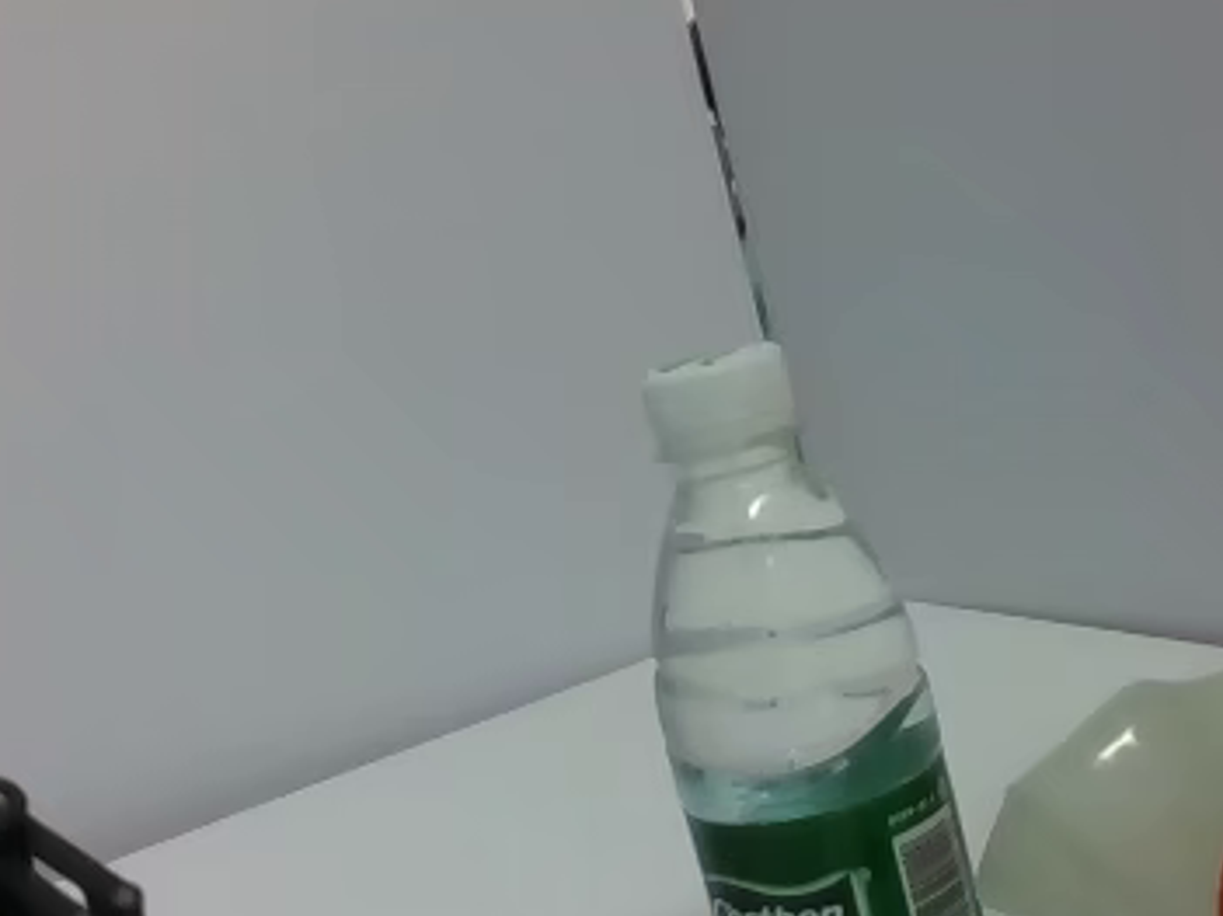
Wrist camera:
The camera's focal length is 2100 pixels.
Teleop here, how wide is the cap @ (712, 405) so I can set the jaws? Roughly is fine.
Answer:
2 cm
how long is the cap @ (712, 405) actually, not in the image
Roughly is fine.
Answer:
3 cm
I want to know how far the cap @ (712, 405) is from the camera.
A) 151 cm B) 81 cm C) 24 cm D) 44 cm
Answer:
D
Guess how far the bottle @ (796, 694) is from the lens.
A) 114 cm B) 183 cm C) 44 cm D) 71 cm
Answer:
C
